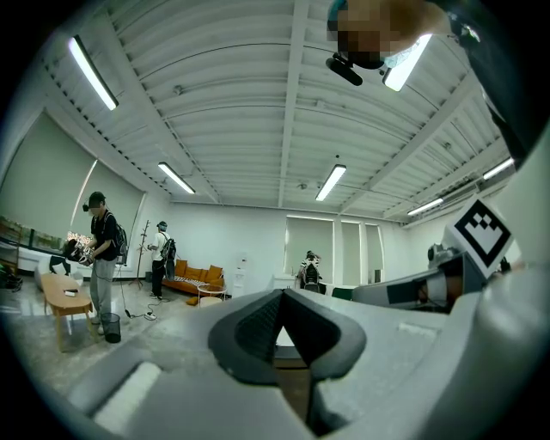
Please report how much more distance separates the camera from the point at x=232, y=211 than from the point at x=240, y=169. Tell me briefly. -> 1.23 metres.
Depth order question: does the point at x=203, y=120 come after the point at x=250, y=149 going away from the camera? Write 1 for yes and 0 for no. -> 0
Distance between the point at x=240, y=169 and the point at x=250, y=149 please
Tell me briefly. -> That's roughly 0.58 metres.
I need to know which of the point at x=273, y=210 and the point at x=261, y=117 is farther from the camera. Tell me briefly. -> Looks like the point at x=273, y=210.
How far is the point at x=173, y=127 from where the picture was taken? Tell me briefly. -> Its depth is about 1.29 metres.
